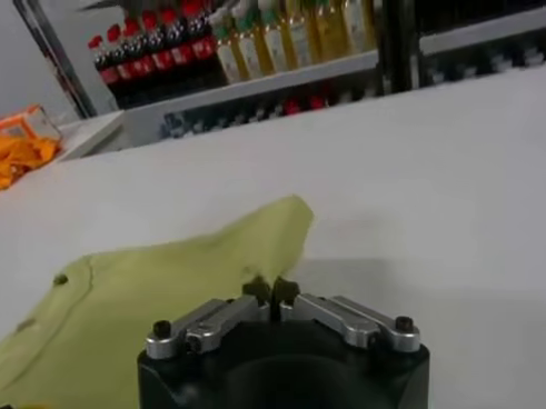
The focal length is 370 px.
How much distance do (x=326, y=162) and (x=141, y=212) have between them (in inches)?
9.22

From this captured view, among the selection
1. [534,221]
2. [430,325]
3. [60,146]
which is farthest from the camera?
[60,146]

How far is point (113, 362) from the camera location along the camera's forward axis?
0.265 metres

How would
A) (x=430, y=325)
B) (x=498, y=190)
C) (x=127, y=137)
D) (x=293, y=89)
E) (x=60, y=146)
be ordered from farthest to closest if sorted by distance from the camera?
(x=293, y=89), (x=127, y=137), (x=60, y=146), (x=498, y=190), (x=430, y=325)

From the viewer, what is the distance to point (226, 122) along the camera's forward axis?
50.93 inches

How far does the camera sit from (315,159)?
17.07 inches

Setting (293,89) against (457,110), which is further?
(293,89)

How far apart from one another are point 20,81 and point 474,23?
207.4 centimetres

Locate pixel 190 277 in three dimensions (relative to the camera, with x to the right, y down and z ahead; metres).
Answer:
(-0.069, 0.061, 0.306)

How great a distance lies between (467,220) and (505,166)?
0.080 metres

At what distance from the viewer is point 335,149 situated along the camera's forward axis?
0.439 m

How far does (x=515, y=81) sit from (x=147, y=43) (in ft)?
3.222

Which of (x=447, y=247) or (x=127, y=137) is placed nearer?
(x=447, y=247)

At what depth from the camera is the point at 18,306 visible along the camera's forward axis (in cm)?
37.1

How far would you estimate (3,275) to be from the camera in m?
0.432

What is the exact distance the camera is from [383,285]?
0.857 ft

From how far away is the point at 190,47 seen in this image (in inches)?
41.81

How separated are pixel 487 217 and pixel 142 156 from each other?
0.513 meters

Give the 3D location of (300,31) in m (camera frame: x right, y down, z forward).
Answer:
(0.071, -0.450, 0.965)

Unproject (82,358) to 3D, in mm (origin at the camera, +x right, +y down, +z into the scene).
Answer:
(-139, 113, 263)

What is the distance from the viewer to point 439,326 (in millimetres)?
224

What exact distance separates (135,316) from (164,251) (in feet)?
0.243

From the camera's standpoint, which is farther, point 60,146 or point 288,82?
point 288,82
